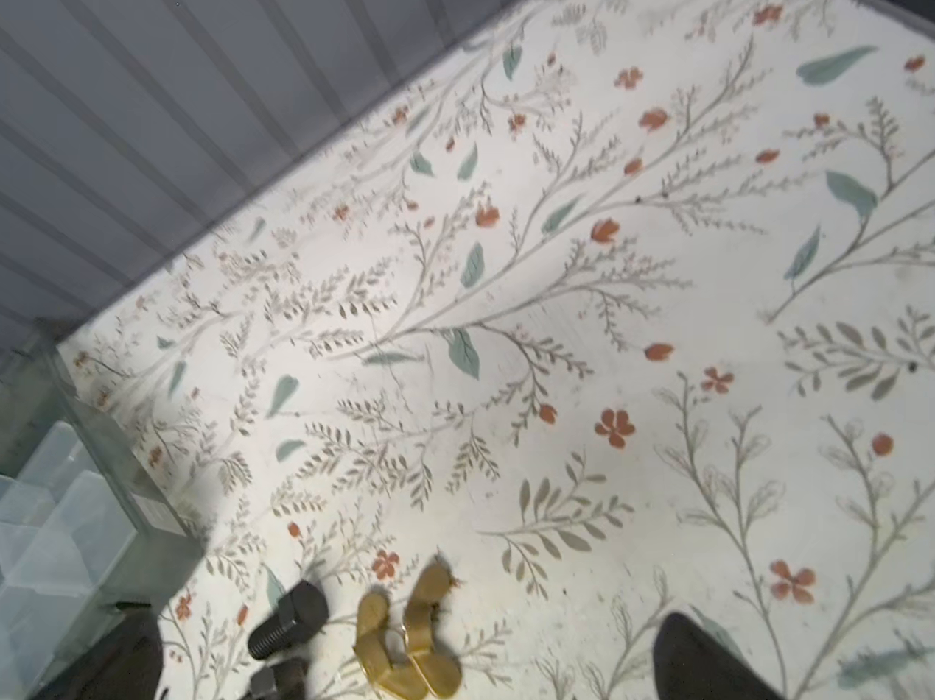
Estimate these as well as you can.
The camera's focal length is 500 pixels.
The side of the gripper that the short black steel hex-head bolt at column 298, row 617 is on is the left.
The depth of the short black steel hex-head bolt at column 298, row 617 is 0.238 metres.
